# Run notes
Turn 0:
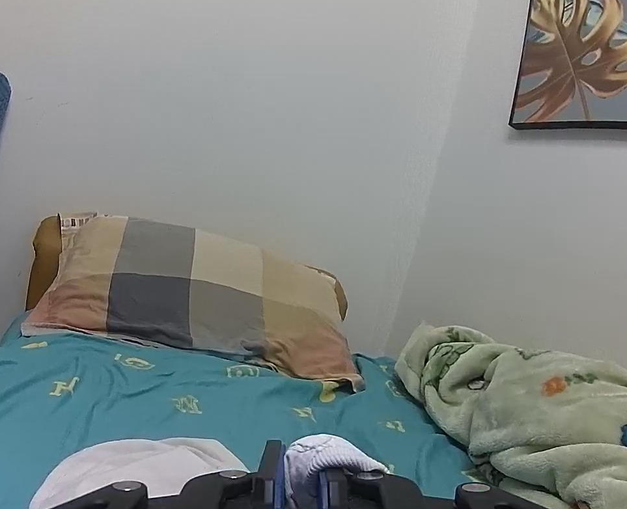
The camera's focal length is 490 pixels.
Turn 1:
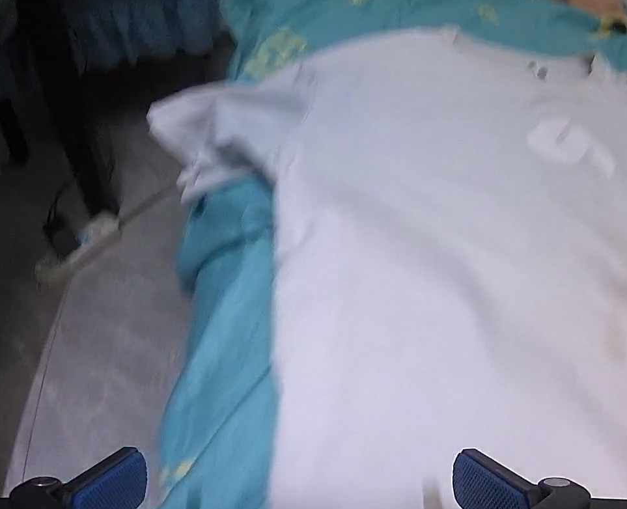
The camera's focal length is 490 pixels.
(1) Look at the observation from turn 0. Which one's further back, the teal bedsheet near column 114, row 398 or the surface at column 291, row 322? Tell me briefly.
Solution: The surface at column 291, row 322, by depth.
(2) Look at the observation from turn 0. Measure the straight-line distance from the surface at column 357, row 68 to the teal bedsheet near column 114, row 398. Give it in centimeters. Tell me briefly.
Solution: Estimated: 121.4 centimeters.
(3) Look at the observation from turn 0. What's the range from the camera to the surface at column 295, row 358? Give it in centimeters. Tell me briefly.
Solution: Approximately 101.0 centimeters.
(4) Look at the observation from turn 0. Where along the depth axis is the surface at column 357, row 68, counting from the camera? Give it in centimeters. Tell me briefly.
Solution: About 144.1 centimeters from the camera.
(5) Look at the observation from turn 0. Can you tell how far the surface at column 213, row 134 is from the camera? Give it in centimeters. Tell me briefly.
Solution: 129.6 centimeters or so.
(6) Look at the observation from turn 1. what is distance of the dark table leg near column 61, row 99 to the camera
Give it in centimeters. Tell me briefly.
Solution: 66.9 centimeters or so.
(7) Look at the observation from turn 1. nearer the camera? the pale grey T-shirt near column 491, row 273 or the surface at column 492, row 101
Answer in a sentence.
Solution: The pale grey T-shirt near column 491, row 273 is the nearer one.
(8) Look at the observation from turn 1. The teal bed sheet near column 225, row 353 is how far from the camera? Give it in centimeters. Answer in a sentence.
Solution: The depth is 27.7 centimeters.
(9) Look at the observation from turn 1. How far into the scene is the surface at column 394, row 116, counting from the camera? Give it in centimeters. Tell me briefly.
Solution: 38.1 centimeters, roughly.
